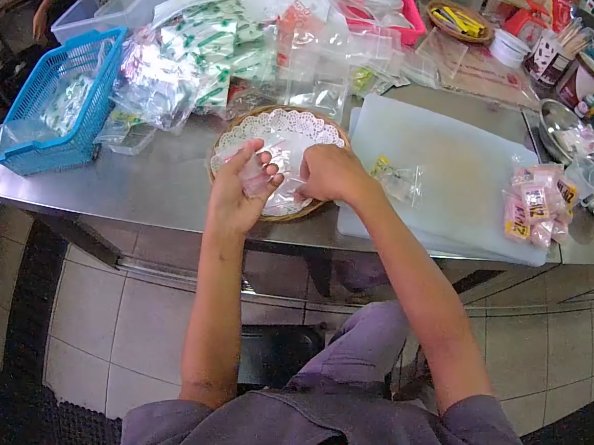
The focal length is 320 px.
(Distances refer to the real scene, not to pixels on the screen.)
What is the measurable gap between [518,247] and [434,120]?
244mm

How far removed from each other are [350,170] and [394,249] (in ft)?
0.323

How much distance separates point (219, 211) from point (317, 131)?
21.7 cm

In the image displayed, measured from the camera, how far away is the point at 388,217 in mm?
323

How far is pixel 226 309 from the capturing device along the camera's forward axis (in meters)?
0.350

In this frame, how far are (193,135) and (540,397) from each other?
1721 millimetres

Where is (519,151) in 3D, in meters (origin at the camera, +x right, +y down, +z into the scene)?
(0.387, -0.119, 0.440)

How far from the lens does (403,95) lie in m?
0.551

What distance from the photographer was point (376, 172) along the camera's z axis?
1.406 feet

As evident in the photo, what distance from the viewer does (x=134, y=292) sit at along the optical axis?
1207mm

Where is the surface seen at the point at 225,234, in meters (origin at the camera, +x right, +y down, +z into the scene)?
(-0.078, 0.013, 0.342)

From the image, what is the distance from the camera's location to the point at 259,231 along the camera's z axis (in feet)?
1.455

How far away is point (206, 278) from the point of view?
1.131 ft

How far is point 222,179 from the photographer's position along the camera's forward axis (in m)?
0.347

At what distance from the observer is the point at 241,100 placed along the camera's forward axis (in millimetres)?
500

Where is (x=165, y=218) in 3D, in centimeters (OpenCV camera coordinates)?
(-19.6, -0.5, 44.1)
